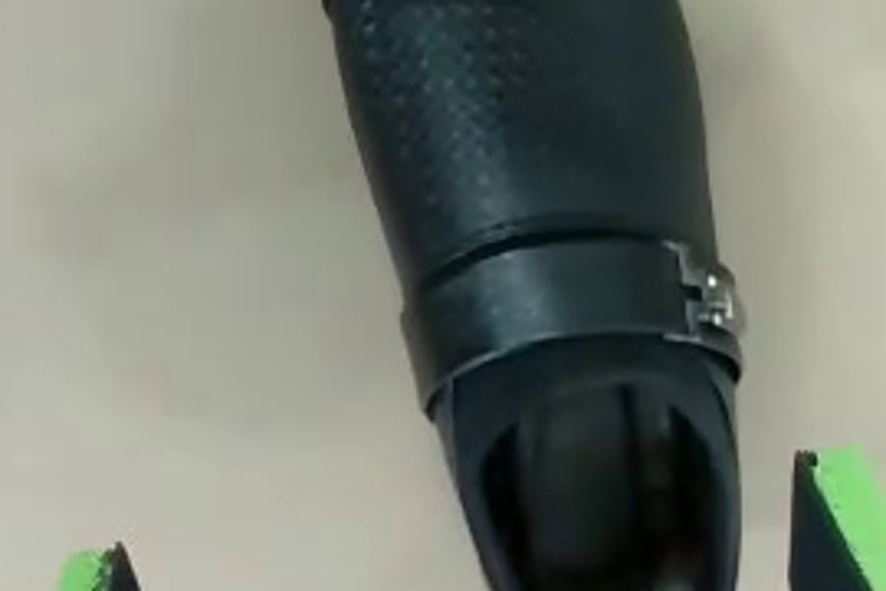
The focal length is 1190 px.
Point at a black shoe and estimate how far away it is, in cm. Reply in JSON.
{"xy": [520, 83], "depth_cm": 26.6}
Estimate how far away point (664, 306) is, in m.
0.254
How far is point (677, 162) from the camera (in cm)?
27.4
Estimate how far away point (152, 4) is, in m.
0.323
